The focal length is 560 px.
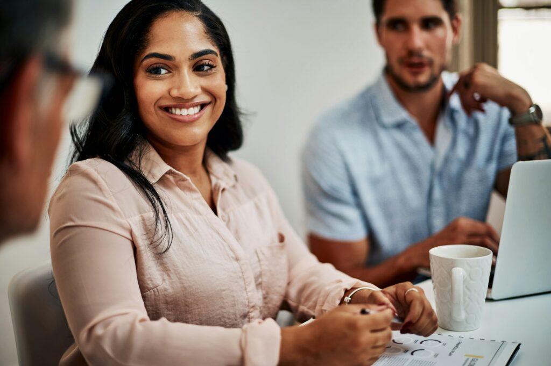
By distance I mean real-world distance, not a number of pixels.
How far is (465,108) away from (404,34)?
30cm

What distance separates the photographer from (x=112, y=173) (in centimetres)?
85

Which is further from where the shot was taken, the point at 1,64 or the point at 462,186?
the point at 462,186

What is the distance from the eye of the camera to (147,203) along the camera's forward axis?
2.82ft

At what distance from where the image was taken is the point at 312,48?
6.51 feet

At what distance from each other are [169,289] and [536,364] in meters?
0.53

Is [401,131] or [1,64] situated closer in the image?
[1,64]

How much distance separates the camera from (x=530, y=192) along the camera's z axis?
2.93 ft

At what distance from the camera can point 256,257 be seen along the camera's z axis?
39.8 inches

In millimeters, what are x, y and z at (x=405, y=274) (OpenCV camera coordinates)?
(313, 219, 1334)

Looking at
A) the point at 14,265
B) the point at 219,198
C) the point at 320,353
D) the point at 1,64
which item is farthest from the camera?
the point at 219,198

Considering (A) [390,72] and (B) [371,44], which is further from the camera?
(B) [371,44]

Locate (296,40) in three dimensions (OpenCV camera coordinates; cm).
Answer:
(7, -49, 192)

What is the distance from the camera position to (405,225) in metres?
1.69

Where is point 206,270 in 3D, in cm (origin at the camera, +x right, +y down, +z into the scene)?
(-11, 14, 90)

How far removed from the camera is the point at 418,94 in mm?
1709

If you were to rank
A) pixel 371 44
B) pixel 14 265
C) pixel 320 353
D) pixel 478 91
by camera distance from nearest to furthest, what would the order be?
1. pixel 320 353
2. pixel 14 265
3. pixel 478 91
4. pixel 371 44

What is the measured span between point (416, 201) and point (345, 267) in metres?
0.32

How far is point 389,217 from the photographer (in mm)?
1689

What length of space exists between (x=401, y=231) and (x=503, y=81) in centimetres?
52

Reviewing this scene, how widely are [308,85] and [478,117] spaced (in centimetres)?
62

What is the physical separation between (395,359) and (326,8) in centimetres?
155

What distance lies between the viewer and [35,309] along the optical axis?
2.71ft
